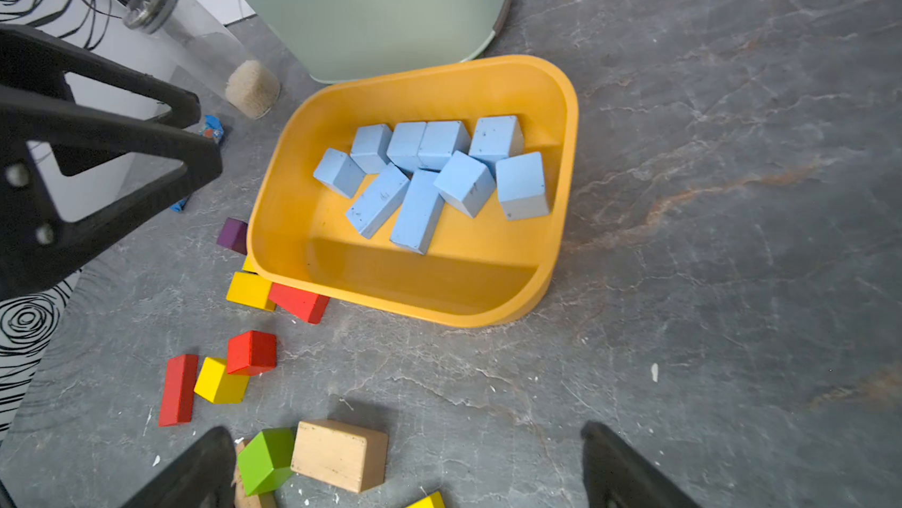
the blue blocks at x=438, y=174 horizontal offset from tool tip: Right: 2.3 centimetres
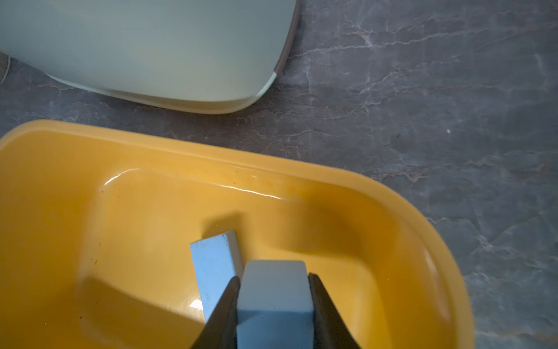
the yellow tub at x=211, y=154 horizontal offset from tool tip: Left: 2.7 centimetres
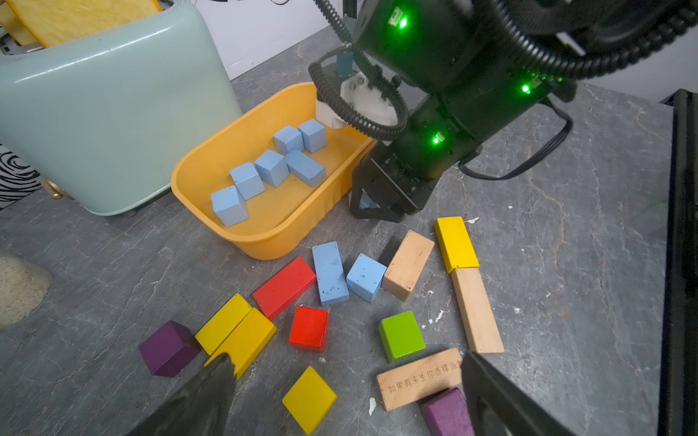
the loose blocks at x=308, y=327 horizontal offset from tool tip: Left: 3.4 centimetres
